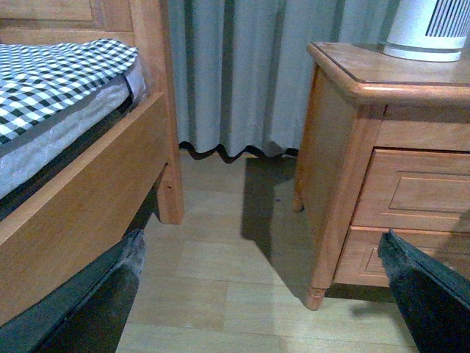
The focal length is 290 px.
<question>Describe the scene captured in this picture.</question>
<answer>A wooden bed frame with a checked cover on its mattress stands on the left, and a wooden cabinet with drawers stands on the right. Between them is a stretch of bare floor leading to a grey-blue curtain at the back. Dark gripper fingers reach in from the lower left and lower right.</answer>
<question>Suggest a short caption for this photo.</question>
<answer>Gripper's view between a bed and a wooden cabinet</answer>
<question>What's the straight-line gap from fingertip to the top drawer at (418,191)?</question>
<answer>roughly 431 mm</answer>
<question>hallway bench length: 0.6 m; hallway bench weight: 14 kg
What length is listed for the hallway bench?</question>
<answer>0.6 m</answer>
